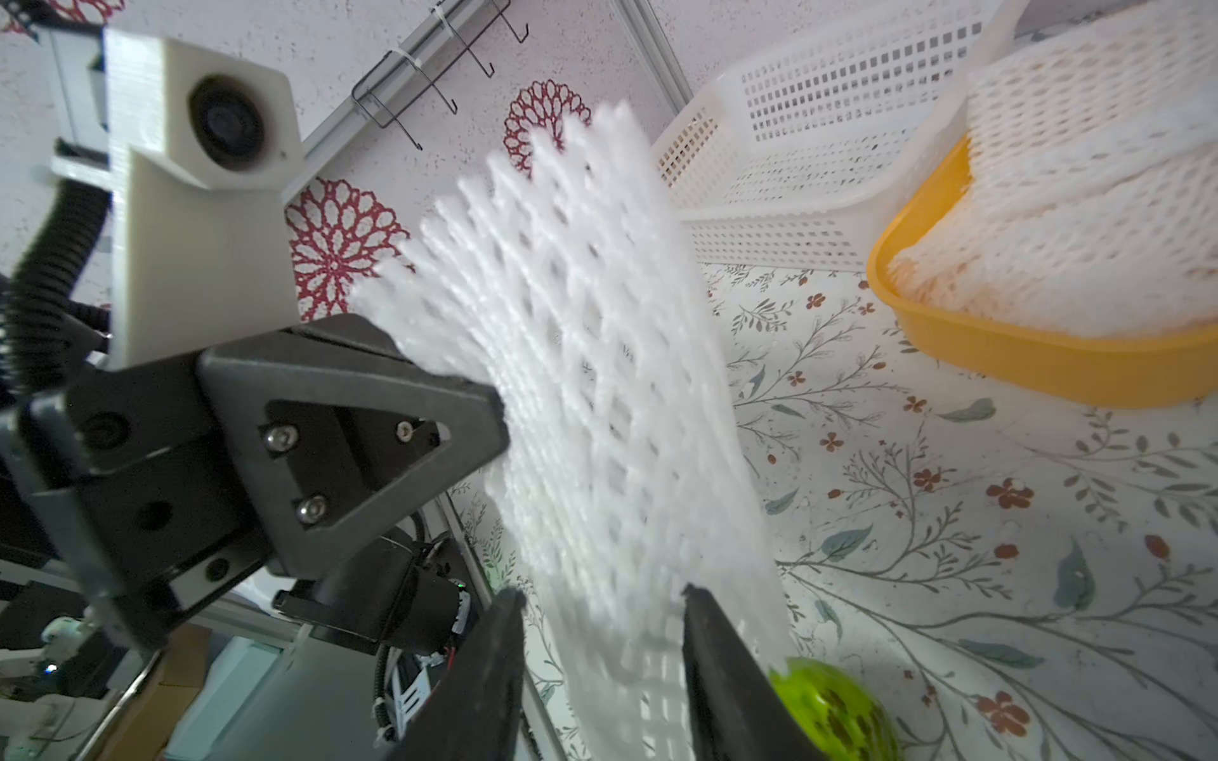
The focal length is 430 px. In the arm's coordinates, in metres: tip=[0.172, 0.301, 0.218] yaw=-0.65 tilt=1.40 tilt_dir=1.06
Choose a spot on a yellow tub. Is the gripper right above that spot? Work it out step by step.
Yellow tub: at (1093, 371)
Where the gripper would land: (606, 615)
Offset right in the image ≈ 0.160 m
Offset up in the image ≈ 0.115 m
Image right, in the arm's axes = (cos(yaw), sin(yaw)) = (cos(-0.65), sin(-0.65)) = (0.796, -0.605)
Image up, in the arm's axes = (-sin(yaw), cos(yaw)) = (0.605, 0.796)
Move = offset right × image right + offset up × image up = 0.160 × (0.796, -0.605) + 0.115 × (0.605, 0.796) = (0.197, -0.005) m
New position = tip + move = (0.172, 0.301) + (0.197, -0.005) = (0.369, 0.296) m
Distance to move = √(0.197² + (-0.005)²) = 0.197 m
Lined up (within 0.02 m)? 0.197 ≥ 0.02, so no
